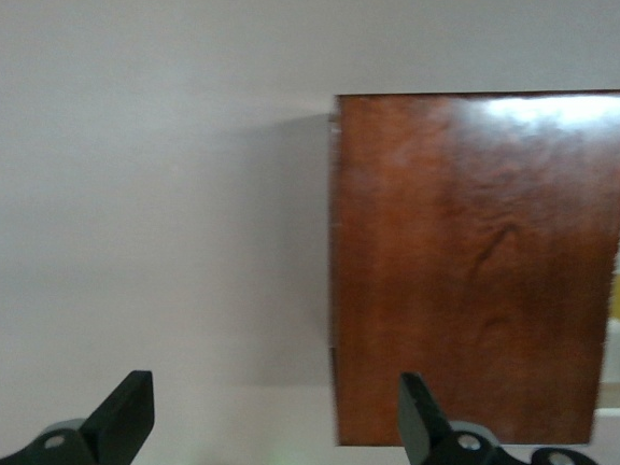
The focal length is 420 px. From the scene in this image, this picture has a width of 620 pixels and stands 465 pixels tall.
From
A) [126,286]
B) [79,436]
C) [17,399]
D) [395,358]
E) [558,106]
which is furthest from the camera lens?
[17,399]

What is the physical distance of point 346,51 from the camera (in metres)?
0.54

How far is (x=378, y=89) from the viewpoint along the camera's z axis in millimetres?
553

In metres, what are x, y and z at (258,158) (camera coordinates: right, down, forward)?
(-0.071, -0.101, 0.573)

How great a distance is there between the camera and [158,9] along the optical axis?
1.760 feet

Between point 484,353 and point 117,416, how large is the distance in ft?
1.19

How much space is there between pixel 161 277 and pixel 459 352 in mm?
421

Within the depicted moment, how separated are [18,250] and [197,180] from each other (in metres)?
0.29

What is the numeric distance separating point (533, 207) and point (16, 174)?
25.76 inches

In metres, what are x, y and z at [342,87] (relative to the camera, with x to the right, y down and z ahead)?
(0.043, -0.191, 0.553)

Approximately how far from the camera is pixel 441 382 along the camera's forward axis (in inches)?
15.94

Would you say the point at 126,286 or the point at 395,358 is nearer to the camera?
the point at 395,358

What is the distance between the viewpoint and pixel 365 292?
38.8cm

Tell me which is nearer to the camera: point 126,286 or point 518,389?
point 518,389

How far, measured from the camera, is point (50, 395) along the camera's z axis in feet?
2.14

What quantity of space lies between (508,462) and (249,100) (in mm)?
527

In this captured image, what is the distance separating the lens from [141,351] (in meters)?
0.63

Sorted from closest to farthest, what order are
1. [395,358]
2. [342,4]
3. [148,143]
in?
[395,358] → [342,4] → [148,143]

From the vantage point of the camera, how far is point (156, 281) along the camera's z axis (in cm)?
61.1

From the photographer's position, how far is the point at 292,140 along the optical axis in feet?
1.86

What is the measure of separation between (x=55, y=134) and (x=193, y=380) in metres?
0.41

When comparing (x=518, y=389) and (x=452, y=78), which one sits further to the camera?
(x=452, y=78)

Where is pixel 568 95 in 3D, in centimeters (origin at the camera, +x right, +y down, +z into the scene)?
(21.8, -11.6, 35.4)
